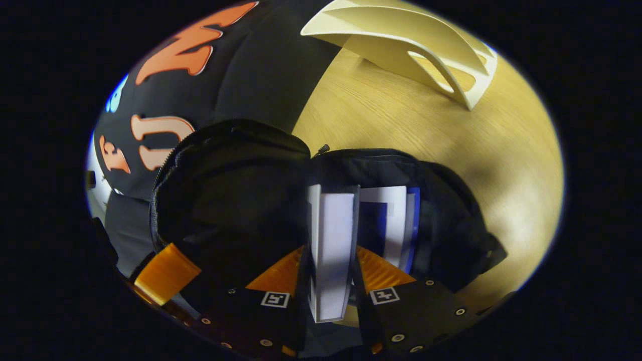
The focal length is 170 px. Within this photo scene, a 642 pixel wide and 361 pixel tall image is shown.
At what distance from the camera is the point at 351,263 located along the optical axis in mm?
111

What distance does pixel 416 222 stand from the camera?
0.482 ft

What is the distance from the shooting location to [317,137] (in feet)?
1.443

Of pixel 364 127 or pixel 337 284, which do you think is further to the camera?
pixel 364 127

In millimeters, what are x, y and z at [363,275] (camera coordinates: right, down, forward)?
(28, 69, 90)

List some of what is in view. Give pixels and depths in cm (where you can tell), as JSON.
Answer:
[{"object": "bookshelf", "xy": [417, 44]}, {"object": "white-edged book", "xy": [332, 251], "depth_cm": 11.2}]

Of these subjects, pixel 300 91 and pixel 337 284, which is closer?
pixel 337 284

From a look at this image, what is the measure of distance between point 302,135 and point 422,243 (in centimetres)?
50.0

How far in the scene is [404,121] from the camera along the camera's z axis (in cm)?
20.7

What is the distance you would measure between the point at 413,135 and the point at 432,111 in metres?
0.053

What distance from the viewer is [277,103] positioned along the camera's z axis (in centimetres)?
47.5

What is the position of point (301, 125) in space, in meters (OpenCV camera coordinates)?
(-0.076, -0.249, 0.549)

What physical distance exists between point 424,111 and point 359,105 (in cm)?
15.3

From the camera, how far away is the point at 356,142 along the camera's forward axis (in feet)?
0.993

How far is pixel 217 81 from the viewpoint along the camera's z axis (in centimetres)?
29.3

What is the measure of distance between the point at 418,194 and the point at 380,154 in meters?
0.084

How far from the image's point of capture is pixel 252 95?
400 mm

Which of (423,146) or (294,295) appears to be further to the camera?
(423,146)
